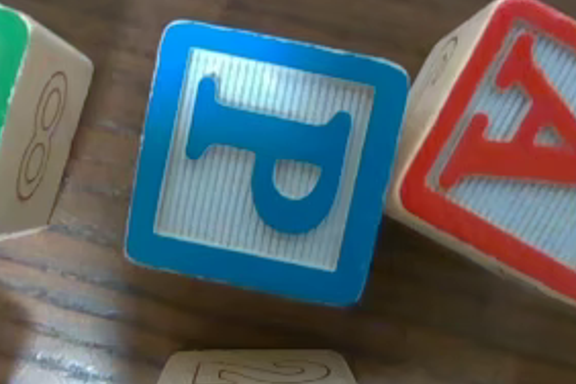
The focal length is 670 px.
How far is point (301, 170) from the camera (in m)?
0.080
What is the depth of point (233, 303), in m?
0.112
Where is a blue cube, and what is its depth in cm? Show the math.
Position in the image: (272, 127)
Endpoints: (240, 284), (290, 40)
Apparent size = sqrt((290 - 240)^2 + (284 - 40)^2) = 249 px
Actual size ≈ 3.0 cm
Depth = focal length * actual size / apparent size = 670 * 3.0 / 249 = 8.1 cm
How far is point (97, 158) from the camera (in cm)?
11.0
